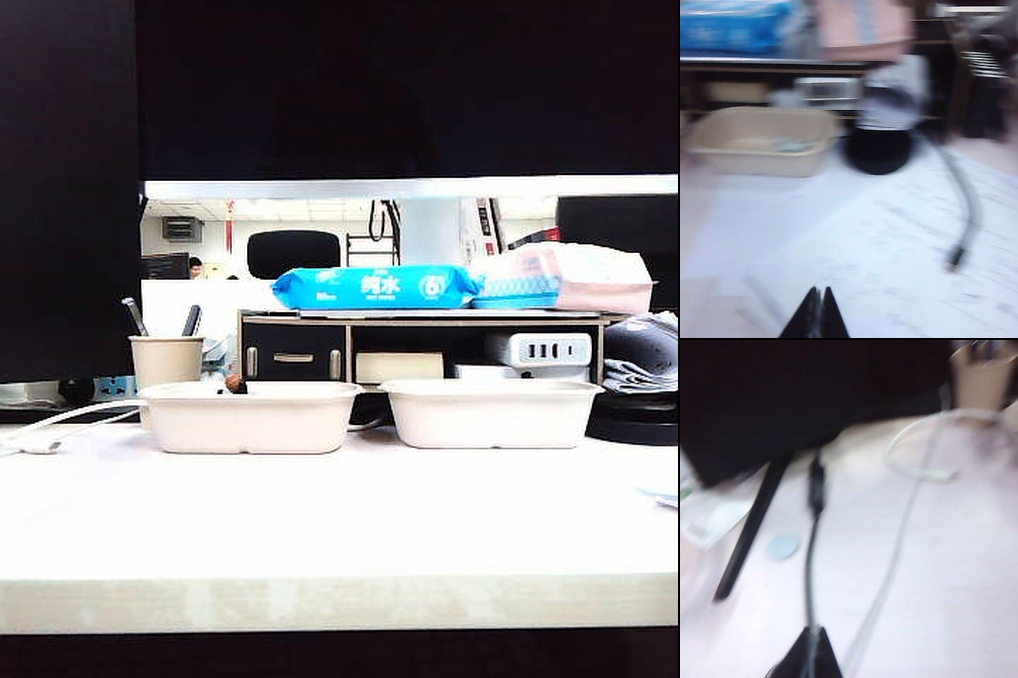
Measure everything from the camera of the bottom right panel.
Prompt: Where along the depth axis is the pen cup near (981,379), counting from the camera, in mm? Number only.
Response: 400

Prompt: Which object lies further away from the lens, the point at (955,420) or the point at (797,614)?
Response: point at (955,420)

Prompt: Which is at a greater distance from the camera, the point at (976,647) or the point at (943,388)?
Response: point at (943,388)

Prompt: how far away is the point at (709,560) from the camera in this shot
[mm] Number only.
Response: 337

